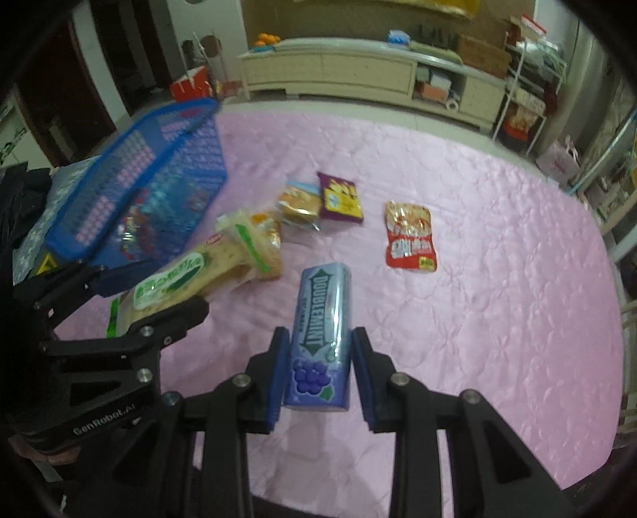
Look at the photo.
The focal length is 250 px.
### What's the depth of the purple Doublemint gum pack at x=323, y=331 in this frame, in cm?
10.9 centimetres.

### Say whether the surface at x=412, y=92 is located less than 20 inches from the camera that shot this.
No.

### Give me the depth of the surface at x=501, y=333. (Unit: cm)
21.2 centimetres.

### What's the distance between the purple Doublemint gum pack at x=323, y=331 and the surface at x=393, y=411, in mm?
52 millimetres.

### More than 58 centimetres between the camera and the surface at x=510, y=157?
Yes.

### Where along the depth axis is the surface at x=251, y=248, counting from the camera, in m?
0.151 metres.

